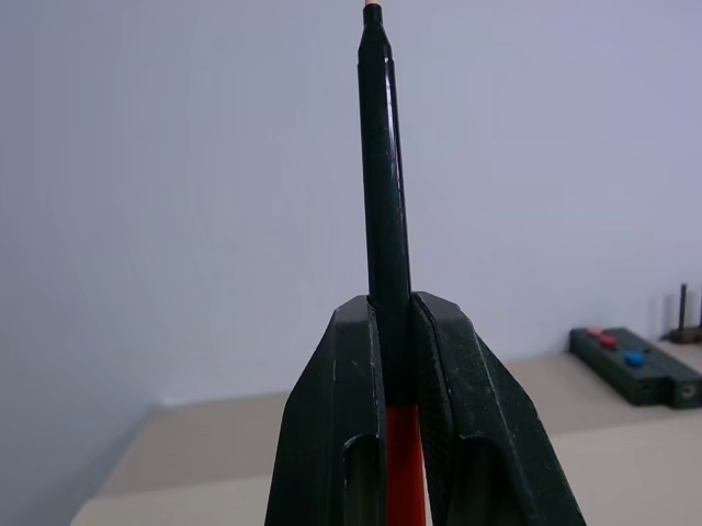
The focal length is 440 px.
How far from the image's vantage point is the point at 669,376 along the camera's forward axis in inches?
20.63

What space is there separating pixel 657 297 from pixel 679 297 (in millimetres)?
40

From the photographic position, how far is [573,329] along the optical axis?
0.703 m

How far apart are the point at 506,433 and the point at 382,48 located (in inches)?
3.53

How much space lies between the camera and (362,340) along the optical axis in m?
0.076

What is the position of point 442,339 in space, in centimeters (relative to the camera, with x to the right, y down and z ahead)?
(1.6, 1.3, 7.6)

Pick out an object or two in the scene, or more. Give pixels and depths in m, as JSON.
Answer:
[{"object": "long black cap", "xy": [383, 164], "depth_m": 0.100}]

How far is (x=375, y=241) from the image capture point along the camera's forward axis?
0.322 feet

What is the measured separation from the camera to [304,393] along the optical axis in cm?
6.9

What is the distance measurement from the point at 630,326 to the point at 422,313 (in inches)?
30.61

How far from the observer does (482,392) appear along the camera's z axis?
0.065 metres

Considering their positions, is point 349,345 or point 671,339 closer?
point 349,345

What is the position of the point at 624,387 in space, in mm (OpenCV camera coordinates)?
(357, 161, 554)

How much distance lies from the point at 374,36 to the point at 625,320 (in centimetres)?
77.1

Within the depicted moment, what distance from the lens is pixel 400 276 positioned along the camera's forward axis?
9.6 centimetres

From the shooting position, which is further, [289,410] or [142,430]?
[142,430]

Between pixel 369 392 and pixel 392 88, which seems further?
pixel 392 88

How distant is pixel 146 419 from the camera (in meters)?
0.642
